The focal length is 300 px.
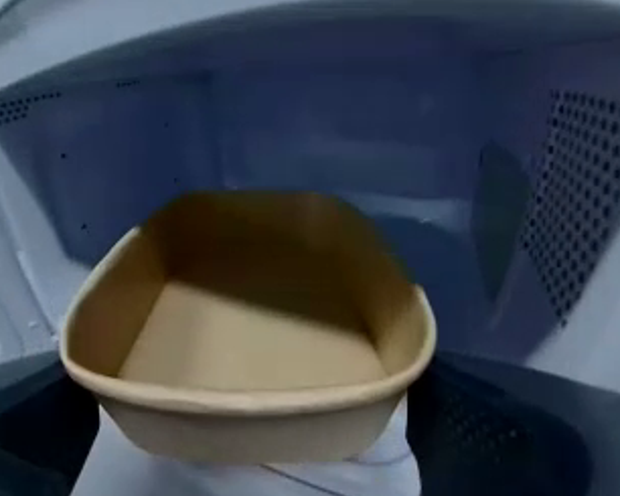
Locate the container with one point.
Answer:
[250, 331]

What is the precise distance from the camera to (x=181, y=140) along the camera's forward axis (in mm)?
344

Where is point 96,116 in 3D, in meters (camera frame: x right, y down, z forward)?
(-0.181, -0.112, 0.206)

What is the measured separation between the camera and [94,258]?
0.238m

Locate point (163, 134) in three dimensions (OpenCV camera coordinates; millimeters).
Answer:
(-165, -129, 306)

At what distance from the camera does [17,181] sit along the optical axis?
0.494ft

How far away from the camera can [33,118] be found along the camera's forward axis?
14.9 cm

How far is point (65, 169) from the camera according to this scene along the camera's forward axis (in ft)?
0.623

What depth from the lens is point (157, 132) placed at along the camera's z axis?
11.60 inches

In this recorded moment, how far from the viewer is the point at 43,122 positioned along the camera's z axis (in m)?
0.158

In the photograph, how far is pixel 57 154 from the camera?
179mm
